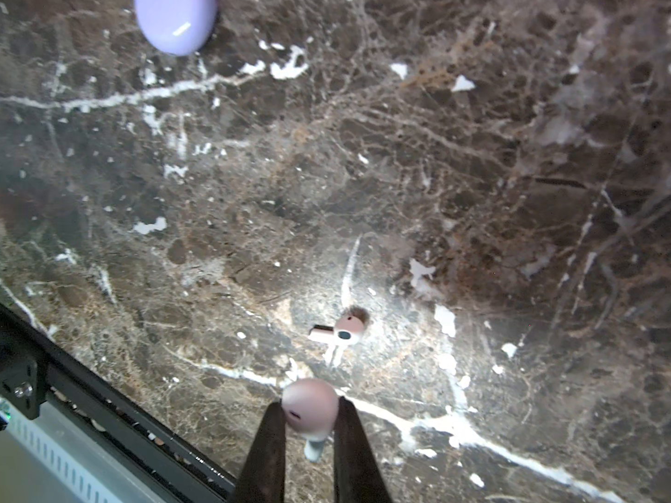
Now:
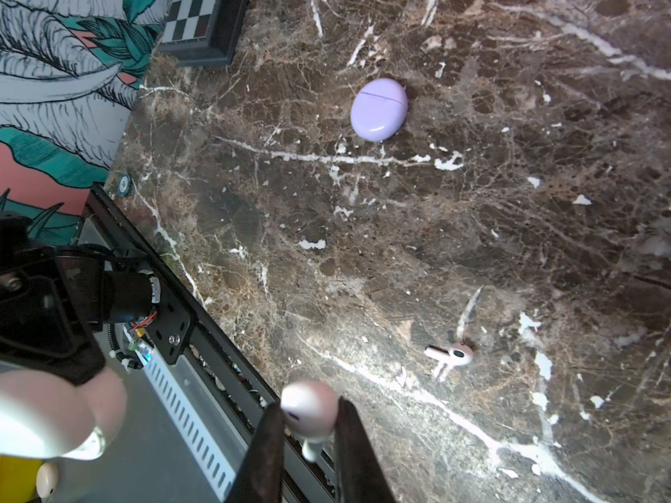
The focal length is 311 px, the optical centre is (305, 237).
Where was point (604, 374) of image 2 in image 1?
[514, 315]
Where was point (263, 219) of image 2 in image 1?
[82, 205]
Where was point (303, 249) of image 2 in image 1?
[142, 236]
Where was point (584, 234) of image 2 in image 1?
[471, 134]
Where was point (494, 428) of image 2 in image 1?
[403, 406]
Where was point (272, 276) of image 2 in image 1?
[115, 280]
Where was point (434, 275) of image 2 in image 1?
[302, 234]
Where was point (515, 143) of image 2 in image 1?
[367, 14]
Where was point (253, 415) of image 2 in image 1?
[144, 453]
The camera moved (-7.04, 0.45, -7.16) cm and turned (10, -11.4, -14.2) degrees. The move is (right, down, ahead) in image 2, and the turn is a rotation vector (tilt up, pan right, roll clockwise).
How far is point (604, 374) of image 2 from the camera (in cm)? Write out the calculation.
In image 1: (514, 315)
Lens distortion: small, but non-square pixels can throw off triangulation
Depth by eye ≈ 18.1 cm
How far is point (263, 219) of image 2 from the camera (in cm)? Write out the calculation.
In image 1: (82, 205)
Lens distortion: small
Without the rotation = (82, 205) rotated by (-10, 11.4, 14.2) degrees = (173, 219)
Shift in x = 173 - 263 = -90 px
Pixels from centre = 173 - 305 = -132 px
Depth = (focal length · move right - pixels from centre · move ahead) / shift = (311 · (-7.04) - (-132) · (-7.16)) / (-90) = (-2189.44 - 945.12) / (-90) = -3134.56 / (-90) = 34.8 cm
